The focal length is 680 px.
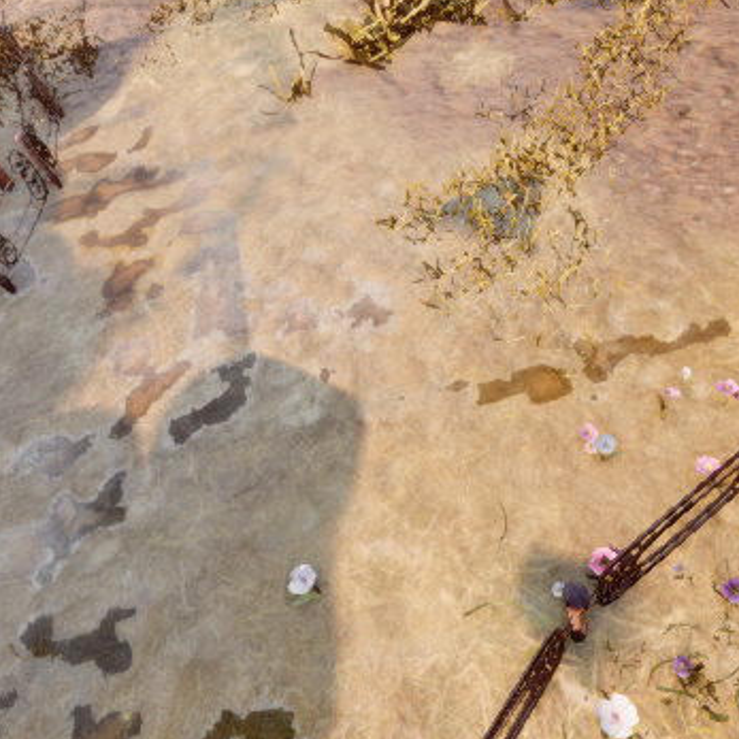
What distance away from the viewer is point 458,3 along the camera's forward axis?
9.49 metres

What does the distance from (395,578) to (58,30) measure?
1230 cm

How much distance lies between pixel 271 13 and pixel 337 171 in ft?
14.4

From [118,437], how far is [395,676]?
141 inches

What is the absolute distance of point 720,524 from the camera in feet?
16.3

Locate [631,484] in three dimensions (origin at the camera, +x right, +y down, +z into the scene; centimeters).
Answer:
(205, 87, 532)

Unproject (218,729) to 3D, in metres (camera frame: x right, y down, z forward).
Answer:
(-1.06, 2.54, 5.26)

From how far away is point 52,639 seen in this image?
5.98 metres

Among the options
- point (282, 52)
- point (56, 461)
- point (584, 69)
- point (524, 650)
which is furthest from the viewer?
point (282, 52)

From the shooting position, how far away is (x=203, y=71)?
34.7 feet

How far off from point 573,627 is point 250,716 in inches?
95.4

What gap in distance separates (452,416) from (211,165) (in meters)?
5.40

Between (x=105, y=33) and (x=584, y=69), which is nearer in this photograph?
(x=584, y=69)

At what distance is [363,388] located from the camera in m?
6.54

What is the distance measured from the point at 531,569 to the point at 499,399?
151 cm

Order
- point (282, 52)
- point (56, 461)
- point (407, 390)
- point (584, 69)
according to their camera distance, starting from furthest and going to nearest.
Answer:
point (282, 52) > point (584, 69) > point (56, 461) > point (407, 390)

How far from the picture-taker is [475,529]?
5511 mm

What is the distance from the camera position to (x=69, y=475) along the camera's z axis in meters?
6.87

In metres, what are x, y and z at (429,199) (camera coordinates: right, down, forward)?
(0.71, -2.00, 7.72)

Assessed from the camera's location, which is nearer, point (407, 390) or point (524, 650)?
point (524, 650)

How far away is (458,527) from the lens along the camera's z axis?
18.2 ft

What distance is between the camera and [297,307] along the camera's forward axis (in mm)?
7343

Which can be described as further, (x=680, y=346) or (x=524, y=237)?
(x=524, y=237)
